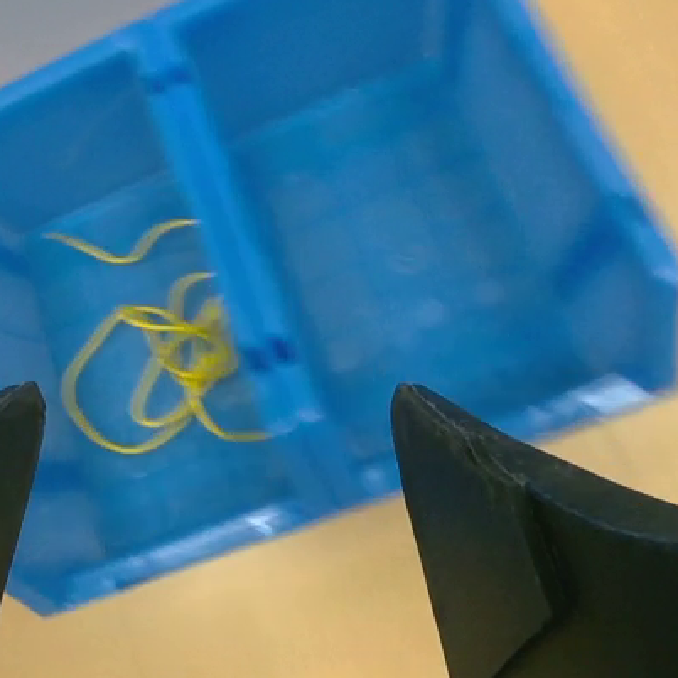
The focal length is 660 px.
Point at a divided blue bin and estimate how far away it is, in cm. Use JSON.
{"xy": [415, 208], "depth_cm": 36.7}
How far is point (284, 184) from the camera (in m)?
0.387
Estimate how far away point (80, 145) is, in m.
0.359
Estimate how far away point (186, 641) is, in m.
0.350
